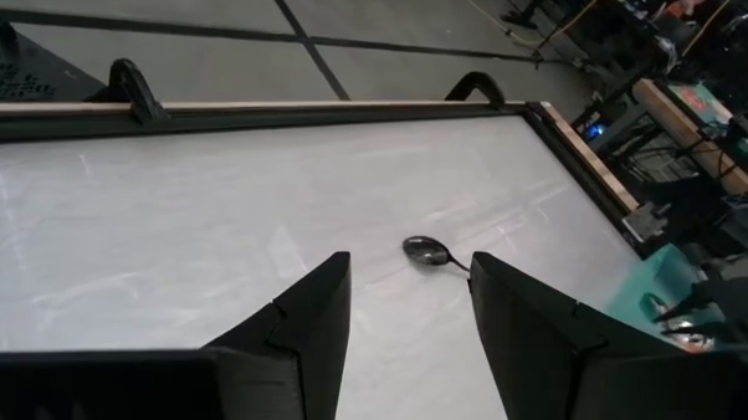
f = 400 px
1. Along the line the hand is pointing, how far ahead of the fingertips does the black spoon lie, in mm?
The gripper's remaining advance to be level with the black spoon is 310 millimeters.
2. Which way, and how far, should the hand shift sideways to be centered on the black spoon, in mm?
Lining my fingers up with the black spoon takes a sideways move of 47 millimeters right.
